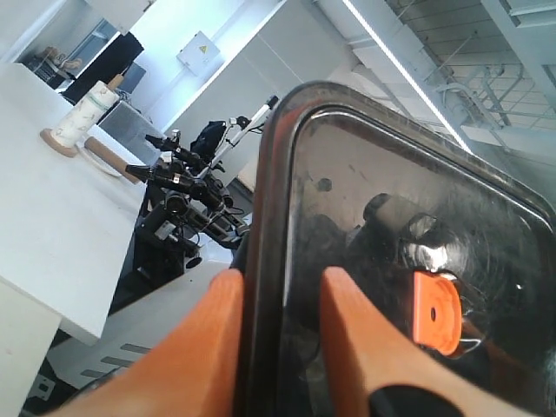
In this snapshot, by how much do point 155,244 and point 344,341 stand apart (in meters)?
1.387

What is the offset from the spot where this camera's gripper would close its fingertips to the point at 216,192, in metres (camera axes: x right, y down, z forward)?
(-0.211, -0.019, 1.355)

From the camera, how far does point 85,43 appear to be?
4808mm

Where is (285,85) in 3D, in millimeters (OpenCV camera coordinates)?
(112, -1403, 5817)

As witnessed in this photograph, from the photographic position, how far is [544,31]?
3343mm

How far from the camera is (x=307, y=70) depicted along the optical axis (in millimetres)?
5820

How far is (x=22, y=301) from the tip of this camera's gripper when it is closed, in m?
0.765

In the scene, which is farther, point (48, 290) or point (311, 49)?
point (311, 49)

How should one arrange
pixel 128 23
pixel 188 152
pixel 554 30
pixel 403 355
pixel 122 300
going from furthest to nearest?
1. pixel 128 23
2. pixel 554 30
3. pixel 188 152
4. pixel 122 300
5. pixel 403 355

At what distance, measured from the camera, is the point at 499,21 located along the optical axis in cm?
353.0

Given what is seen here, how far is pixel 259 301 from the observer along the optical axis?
110 mm

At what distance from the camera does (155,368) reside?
7.1 centimetres

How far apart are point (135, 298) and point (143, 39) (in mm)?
4694

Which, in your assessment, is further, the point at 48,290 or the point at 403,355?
the point at 48,290

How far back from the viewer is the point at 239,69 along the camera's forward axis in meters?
5.688

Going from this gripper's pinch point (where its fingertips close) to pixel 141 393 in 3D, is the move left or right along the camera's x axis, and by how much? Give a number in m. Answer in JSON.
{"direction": "left", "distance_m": 0.022}

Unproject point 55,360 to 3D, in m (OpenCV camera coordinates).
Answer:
(-0.751, 0.583, 1.462)

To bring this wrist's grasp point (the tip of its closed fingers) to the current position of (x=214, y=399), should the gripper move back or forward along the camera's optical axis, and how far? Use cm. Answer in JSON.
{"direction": "back", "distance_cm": 4.4}

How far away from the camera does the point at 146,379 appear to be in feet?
0.222

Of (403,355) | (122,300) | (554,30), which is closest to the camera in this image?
(403,355)

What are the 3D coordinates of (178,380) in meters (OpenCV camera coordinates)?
(-0.015, 0.030, 0.067)

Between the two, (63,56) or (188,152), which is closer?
(188,152)

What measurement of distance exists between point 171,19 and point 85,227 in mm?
5012

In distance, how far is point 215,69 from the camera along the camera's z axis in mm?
5749

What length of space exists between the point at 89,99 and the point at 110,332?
0.823 meters

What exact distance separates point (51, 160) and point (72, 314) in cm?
69.3

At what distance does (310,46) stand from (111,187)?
15.668 ft
